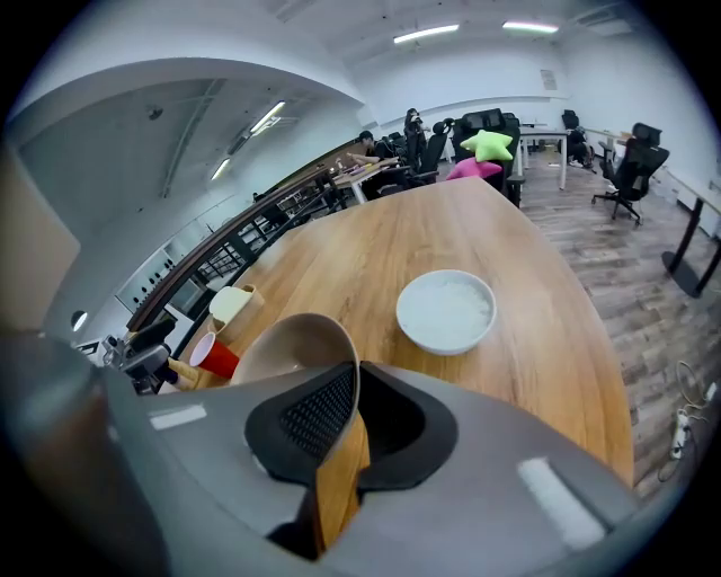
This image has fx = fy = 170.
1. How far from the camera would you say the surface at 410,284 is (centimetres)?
about 19.8 centimetres
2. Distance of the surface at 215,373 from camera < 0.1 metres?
no
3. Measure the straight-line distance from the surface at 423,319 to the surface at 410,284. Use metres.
about 0.044 metres
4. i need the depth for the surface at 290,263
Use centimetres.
about 55.4 centimetres
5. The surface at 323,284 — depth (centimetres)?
about 37.0 centimetres
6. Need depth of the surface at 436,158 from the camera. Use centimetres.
about 129.8 centimetres
